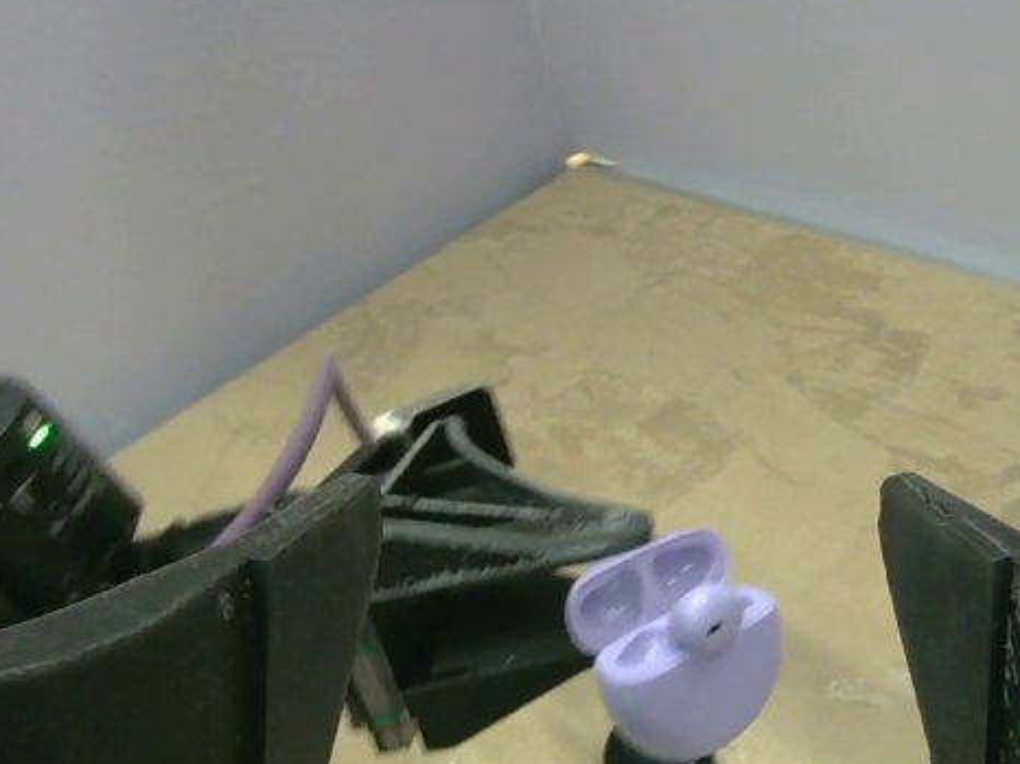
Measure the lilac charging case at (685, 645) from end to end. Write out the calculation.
Physical size ≈ 5.0 cm
Opposite edges: (638, 551), (732, 739)
Size in the image = √((732 - 638)² + (739 - 551)²) = 210 px
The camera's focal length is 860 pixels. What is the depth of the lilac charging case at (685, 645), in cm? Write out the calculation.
Distance = focal length · physical size / size in the image = 860 · 5.0 / 210 = 20.5 cm
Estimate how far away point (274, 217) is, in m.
0.72
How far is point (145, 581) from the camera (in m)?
0.10
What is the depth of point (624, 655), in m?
0.20
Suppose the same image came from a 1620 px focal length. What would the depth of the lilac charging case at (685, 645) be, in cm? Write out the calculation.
Distance = focal length · physical size / size in the image = 1620 · 5.0 / 210 = 38.6 cm
